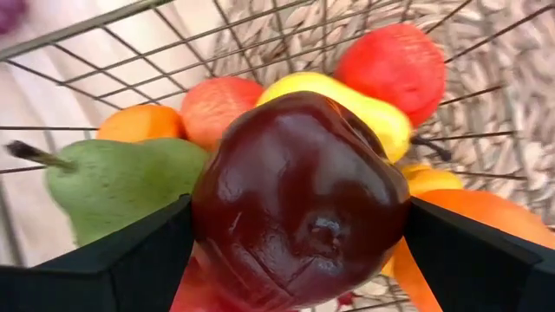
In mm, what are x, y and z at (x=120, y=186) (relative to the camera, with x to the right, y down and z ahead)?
(-66, 13, 118)

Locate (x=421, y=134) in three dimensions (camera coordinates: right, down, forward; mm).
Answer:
(123, -19, 238)

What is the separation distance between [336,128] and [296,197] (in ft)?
0.078

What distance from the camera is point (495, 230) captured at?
7.4 cm

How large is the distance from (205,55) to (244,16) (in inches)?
2.02

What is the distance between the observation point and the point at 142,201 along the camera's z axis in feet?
0.411

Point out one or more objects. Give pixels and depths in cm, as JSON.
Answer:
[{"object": "yellow fruit", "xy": [364, 107], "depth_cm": 14.3}, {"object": "dark red apple", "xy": [299, 204], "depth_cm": 7.9}]

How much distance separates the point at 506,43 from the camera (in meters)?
0.227

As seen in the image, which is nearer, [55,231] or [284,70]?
[284,70]

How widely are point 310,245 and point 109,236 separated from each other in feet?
0.174

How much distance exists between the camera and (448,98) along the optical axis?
23.5cm

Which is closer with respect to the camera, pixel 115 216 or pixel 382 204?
pixel 382 204

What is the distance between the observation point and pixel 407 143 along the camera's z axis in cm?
14.2

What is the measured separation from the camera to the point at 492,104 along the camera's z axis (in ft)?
0.756

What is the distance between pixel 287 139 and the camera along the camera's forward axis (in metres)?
0.081

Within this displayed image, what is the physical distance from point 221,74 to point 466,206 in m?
0.215

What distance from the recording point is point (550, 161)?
0.747ft

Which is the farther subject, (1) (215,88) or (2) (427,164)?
(2) (427,164)
